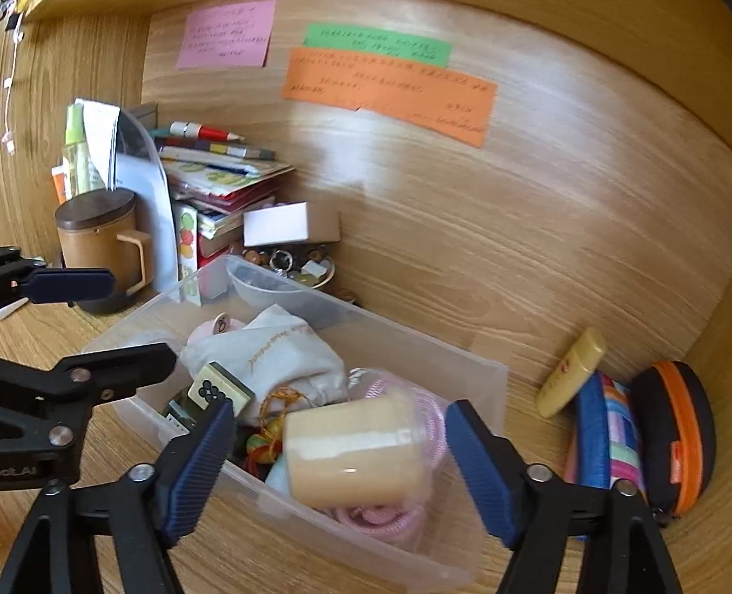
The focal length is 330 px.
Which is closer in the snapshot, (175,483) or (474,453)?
(175,483)

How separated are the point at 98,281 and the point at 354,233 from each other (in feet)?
0.85

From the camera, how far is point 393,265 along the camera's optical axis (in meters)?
0.35

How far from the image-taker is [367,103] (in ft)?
0.92

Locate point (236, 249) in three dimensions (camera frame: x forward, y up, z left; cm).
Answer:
(31.8, 5.0, 13.0)

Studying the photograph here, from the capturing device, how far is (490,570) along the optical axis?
16.5 centimetres

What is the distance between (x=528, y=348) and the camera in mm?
332

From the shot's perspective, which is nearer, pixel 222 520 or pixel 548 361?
pixel 222 520

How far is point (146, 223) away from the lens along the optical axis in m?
0.28

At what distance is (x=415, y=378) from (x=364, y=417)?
12.2 cm

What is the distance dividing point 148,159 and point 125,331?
156 mm

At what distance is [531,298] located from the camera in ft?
1.01

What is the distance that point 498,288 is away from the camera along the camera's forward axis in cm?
31.8

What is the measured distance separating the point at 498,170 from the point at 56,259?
53.3 centimetres

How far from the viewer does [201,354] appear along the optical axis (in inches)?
7.50

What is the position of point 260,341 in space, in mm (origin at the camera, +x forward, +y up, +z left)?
(209, -29, 69)

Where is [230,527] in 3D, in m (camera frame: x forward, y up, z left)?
(0.160, -0.145, 0.083)

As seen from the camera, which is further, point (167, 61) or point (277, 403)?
point (167, 61)

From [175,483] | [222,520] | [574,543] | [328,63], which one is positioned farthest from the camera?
[328,63]

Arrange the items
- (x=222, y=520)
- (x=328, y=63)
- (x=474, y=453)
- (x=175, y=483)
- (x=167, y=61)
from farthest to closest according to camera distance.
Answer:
(x=167, y=61) → (x=328, y=63) → (x=222, y=520) → (x=474, y=453) → (x=175, y=483)

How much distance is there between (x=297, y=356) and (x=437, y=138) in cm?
22.5

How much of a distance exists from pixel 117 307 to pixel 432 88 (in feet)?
1.23

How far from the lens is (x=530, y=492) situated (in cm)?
6.5
